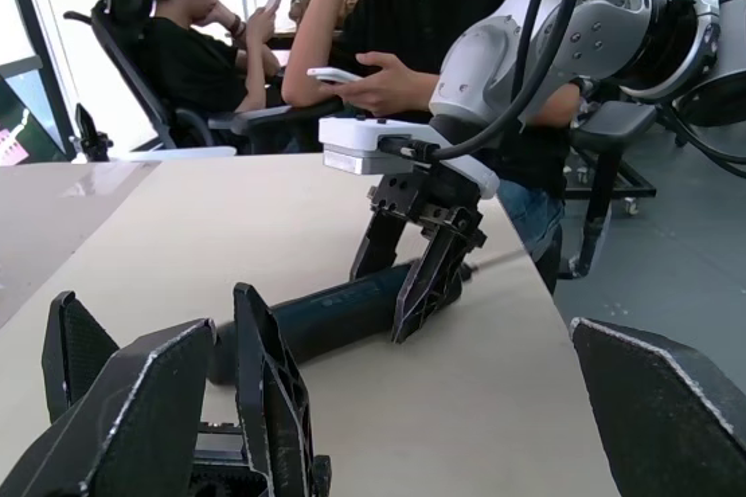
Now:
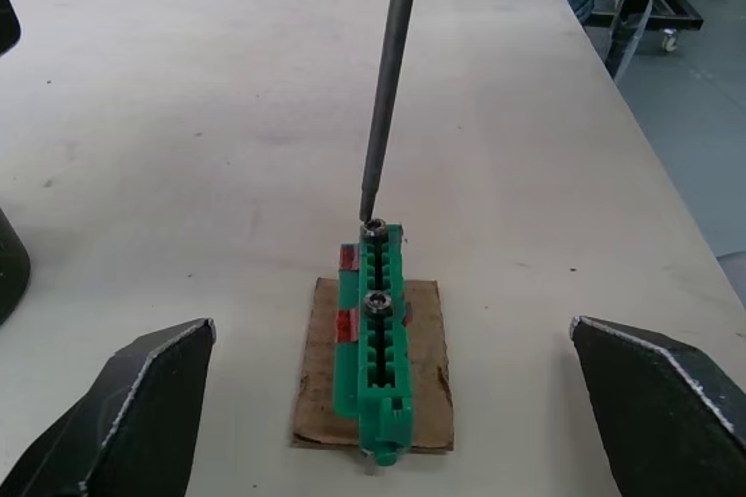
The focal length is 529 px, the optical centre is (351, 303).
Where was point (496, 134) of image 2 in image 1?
[534, 445]
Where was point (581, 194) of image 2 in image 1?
[591, 489]
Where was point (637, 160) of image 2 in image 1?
hidden
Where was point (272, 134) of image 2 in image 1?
[402, 456]
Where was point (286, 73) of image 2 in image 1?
[396, 401]
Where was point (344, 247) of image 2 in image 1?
out of view
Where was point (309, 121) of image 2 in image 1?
[421, 443]
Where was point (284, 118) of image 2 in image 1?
[405, 441]
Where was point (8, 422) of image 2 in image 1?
out of view
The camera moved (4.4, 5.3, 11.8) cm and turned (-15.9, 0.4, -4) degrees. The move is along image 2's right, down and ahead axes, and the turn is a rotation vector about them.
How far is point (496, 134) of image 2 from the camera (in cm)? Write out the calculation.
Same point in image 1: (534, 445)
Lens distortion: small
Without the rotation = (534, 445) rotated by (15.9, -0.4, 4) degrees = (518, 307)
Parallax in y = 307 - 134 = 173 px
Pixels from centre = 307 - 303 = 4 px
Depth = (focal length × move down - pixels from centre × move ahead) / parallax = (529 × 5.3 - 4 × 11.8) / 173 = (2803.7 - 47.2) / 173 = 2756.5 / 173 = 15.9 cm
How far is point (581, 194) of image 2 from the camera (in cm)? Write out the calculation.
Same point in image 1: (591, 489)
Lens distortion: small
Without the rotation = (591, 489) rotated by (15.9, -0.4, 4) degrees = (565, 350)
Parallax in y = 350 - 194 = 156 px
Pixels from centre = 350 - 303 = 47 px
Depth = (focal length × move down - pixels from centre × move ahead) / parallax = (529 × 5.3 - 47 × 11.8) / 156 = (2803.7 - 554.6) / 156 = 2249.1 / 156 = 14.4 cm
